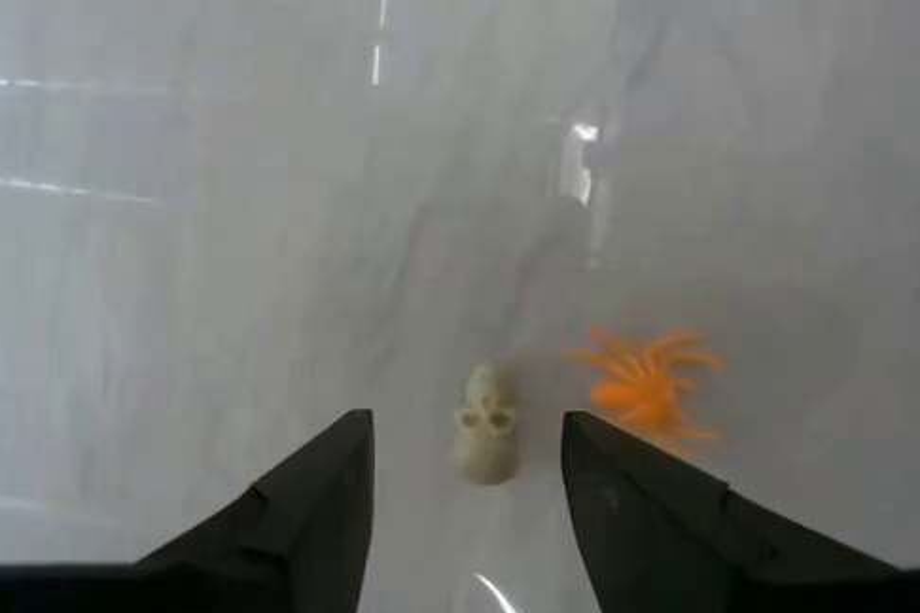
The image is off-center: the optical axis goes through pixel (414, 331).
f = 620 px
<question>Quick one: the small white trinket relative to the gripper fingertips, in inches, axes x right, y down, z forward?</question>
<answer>[0.2, 0.0, 0.9]</answer>
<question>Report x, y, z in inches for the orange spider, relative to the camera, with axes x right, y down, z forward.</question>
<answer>[1.9, 0.5, 5.2]</answer>
